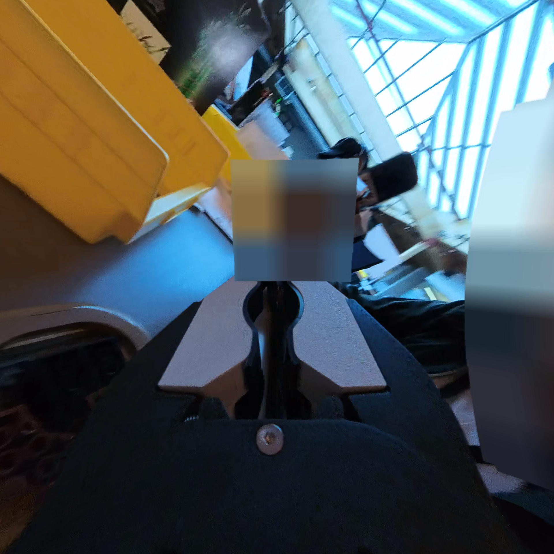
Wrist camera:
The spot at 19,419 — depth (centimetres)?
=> 8.3
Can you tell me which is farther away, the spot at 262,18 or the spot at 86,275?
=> spot at 262,18
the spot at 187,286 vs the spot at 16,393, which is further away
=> spot at 187,286
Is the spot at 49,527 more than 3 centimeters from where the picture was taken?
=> Yes.
